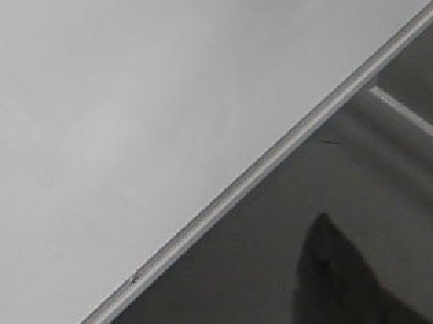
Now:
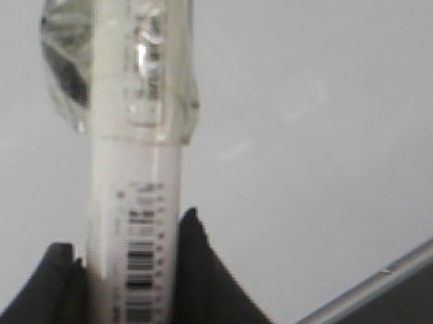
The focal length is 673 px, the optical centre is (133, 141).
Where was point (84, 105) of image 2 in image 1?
moved
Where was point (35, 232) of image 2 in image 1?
out of view
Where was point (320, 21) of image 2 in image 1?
[16, 55]
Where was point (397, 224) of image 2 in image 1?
[135, 234]
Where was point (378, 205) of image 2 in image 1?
[112, 219]
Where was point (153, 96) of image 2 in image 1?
out of view
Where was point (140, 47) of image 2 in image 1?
out of view
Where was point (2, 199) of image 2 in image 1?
out of view
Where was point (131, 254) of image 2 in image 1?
out of view
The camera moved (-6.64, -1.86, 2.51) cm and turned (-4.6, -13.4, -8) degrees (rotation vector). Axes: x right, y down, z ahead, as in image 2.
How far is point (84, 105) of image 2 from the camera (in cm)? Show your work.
Same point in image 1: it moved, so can't triangulate
Depth ≈ 11.0 cm
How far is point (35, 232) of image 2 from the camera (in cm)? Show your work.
Same point in image 1: out of view, so can't triangulate
Depth ≈ 36.0 cm
